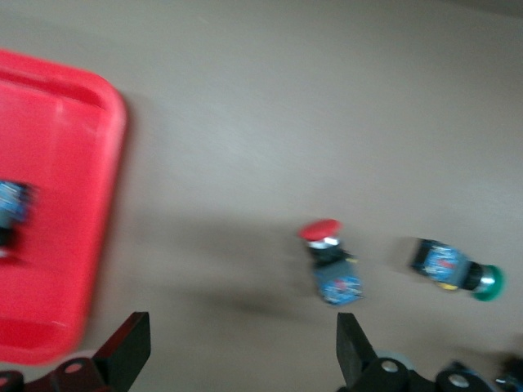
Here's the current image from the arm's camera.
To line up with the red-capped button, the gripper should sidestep right.
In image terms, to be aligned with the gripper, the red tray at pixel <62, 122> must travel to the right.
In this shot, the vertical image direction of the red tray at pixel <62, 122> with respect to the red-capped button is up.
